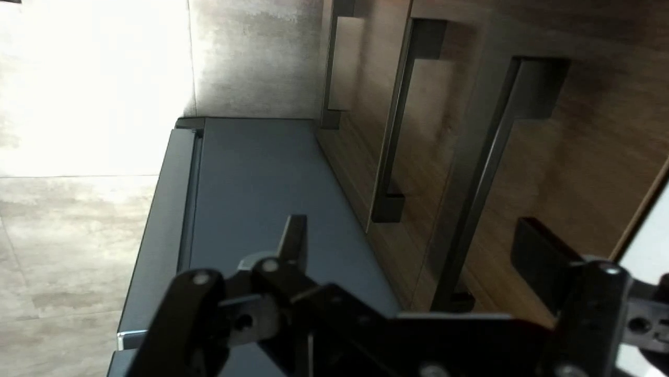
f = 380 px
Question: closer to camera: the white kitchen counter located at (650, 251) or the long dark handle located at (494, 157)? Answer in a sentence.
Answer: In the depth comparison of the white kitchen counter located at (650, 251) and the long dark handle located at (494, 157), the closer one is the white kitchen counter.

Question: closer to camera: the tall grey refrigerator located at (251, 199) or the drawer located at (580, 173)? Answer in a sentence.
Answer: In the depth comparison of the tall grey refrigerator located at (251, 199) and the drawer located at (580, 173), the closer one is the drawer.

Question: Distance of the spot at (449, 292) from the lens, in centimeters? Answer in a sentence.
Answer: The z-distance from the camera to the spot at (449, 292) is 30 centimeters.

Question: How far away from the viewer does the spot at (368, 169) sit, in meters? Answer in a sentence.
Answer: The spot at (368, 169) lies at roughly 0.54 meters from the camera.

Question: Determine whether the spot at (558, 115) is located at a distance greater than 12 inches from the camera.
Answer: No

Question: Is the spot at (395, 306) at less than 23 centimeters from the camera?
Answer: No

